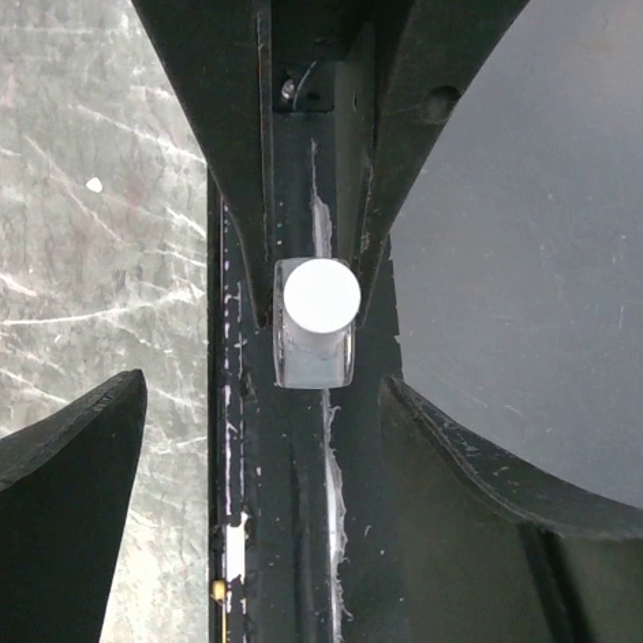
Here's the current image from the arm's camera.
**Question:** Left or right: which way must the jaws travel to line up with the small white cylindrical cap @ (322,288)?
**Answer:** Right.

